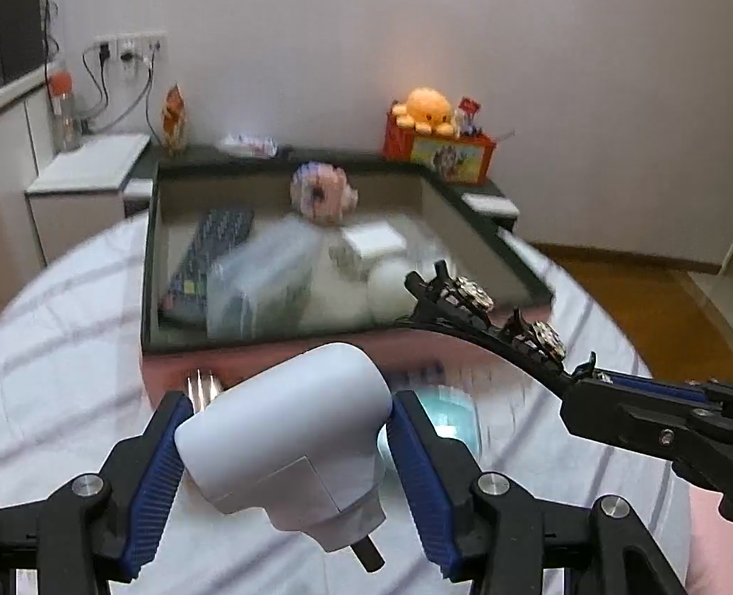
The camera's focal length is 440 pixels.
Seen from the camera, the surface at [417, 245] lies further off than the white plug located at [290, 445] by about 330 millimetres.
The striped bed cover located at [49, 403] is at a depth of 211 millimetres.
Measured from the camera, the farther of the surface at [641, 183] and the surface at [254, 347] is the surface at [641, 183].
